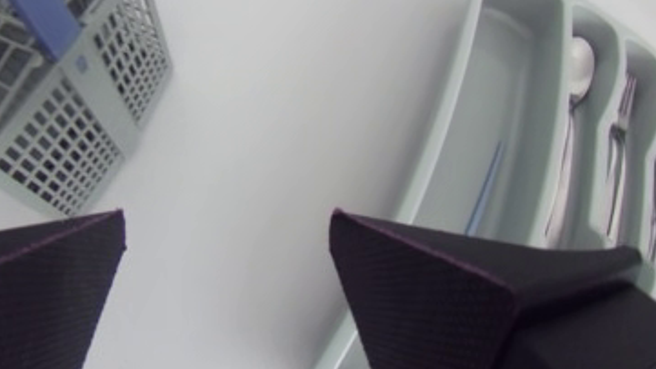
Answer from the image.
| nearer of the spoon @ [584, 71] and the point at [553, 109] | point at [553, 109] |
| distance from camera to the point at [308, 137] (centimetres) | 27.9 |
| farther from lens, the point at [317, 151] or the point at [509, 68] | point at [509, 68] |
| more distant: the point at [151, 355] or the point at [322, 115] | point at [322, 115] |
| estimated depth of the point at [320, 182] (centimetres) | 26.9 |
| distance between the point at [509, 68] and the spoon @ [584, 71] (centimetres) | 7.5 |
